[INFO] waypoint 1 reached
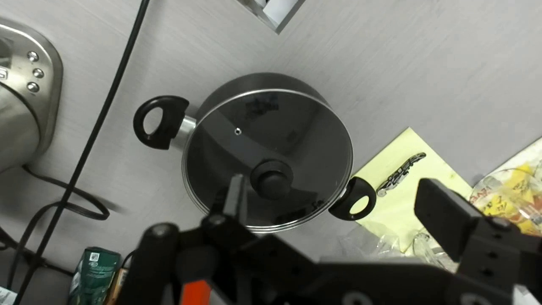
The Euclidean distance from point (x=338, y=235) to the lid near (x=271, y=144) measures 36.8cm.
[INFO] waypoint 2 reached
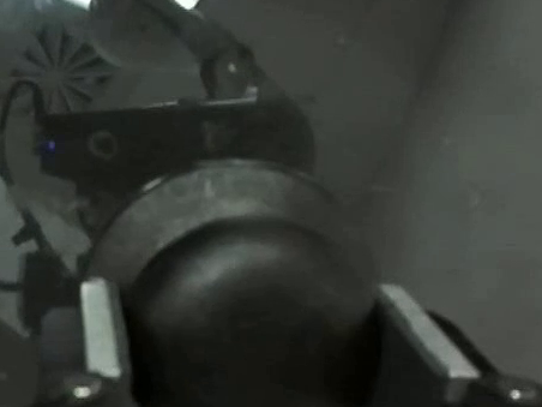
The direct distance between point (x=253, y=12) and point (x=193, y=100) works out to 2.2cm.
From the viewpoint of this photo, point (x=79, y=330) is 14.9cm away.
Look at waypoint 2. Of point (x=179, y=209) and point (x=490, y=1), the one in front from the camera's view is point (x=179, y=209).
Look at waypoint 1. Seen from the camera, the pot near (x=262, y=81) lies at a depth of 42.0cm.
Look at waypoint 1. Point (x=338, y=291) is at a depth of 7.4cm.
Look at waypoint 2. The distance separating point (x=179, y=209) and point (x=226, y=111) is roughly 4.1cm.
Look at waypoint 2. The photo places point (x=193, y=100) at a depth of 19.3cm.
